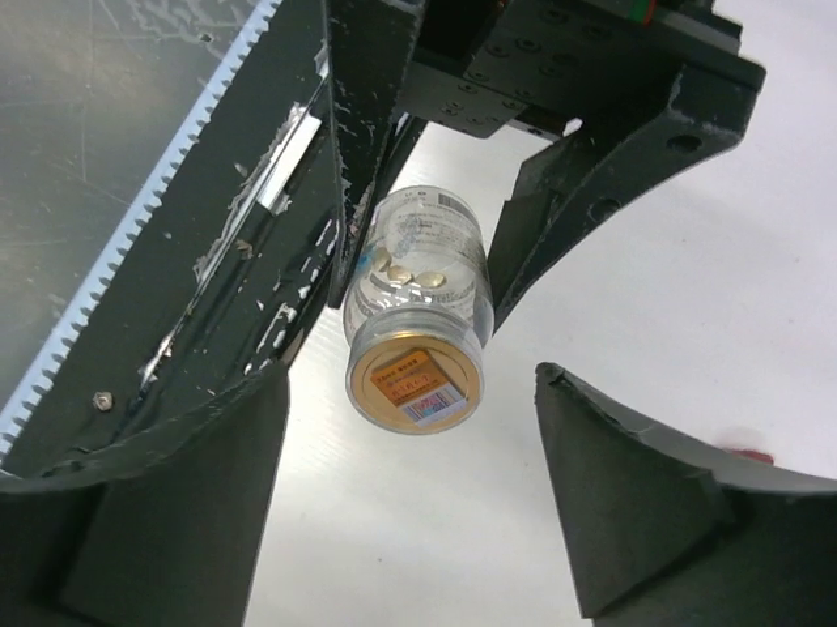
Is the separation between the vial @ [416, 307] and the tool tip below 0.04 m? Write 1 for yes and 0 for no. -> 1
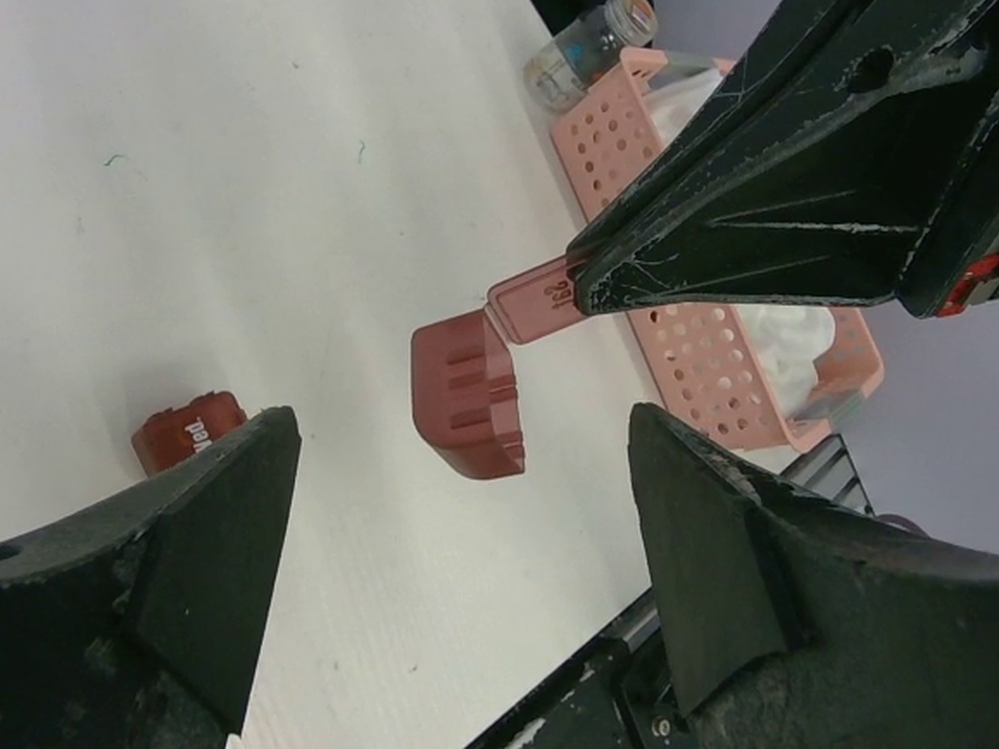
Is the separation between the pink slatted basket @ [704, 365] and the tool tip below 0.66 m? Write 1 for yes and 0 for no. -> 1
